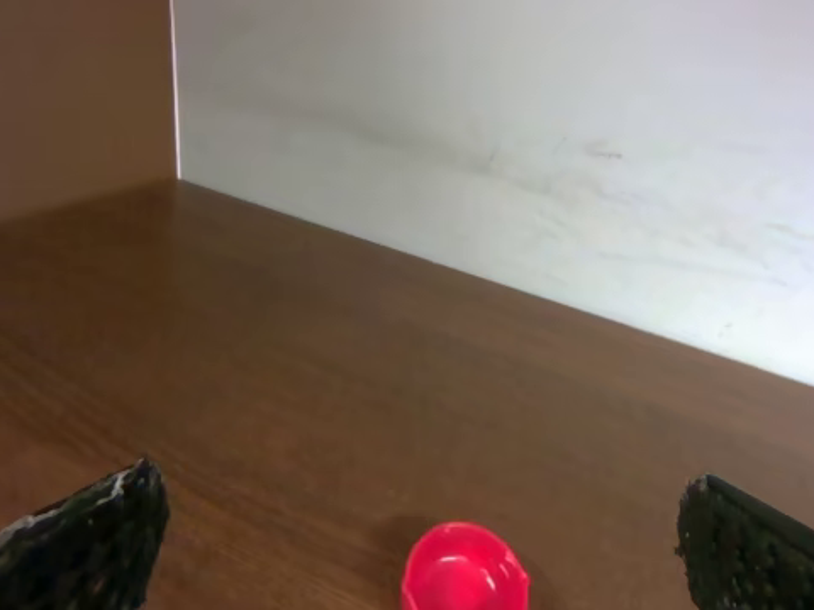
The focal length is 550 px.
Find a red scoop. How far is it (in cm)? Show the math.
Pixel: (463, 575)
Edge pixels: (406, 565), (521, 565)
Size in pixels = 521 − 406 = 115 px
Actual size ≈ 5.7 cm
Distance from the camera = focal length × actual size ÷ size in pixels = 550 × 5.7 ÷ 115 = 27.3 cm
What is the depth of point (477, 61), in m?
0.564
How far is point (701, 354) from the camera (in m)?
0.587
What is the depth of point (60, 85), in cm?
55.4
